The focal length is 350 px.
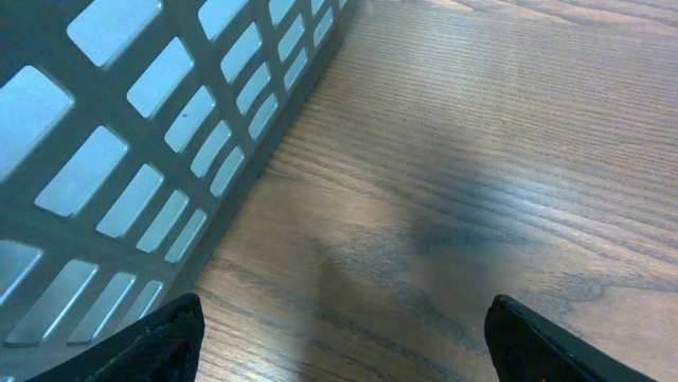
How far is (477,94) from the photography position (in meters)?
0.23

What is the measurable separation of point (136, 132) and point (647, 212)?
25.4cm

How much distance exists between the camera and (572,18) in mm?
255

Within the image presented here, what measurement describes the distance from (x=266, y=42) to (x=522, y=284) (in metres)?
0.18

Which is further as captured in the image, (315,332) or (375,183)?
(375,183)

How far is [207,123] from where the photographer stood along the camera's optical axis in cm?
15.1

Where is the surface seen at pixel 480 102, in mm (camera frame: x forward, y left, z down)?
(230, -93, -60)

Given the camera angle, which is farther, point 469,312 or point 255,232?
point 255,232

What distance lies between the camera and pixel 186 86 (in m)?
0.13

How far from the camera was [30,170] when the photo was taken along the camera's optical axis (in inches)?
3.52

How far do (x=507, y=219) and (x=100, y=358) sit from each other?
0.634 feet

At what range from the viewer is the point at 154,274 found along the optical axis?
15.6 centimetres

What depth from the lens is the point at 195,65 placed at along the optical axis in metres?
0.13

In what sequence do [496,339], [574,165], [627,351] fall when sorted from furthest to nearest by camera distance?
[574,165] > [627,351] > [496,339]

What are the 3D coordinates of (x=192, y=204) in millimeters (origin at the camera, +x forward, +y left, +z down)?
(166, 72, 6)

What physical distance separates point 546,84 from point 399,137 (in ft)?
0.35

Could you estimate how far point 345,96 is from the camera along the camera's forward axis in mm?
242

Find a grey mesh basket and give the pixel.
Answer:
[160,127]
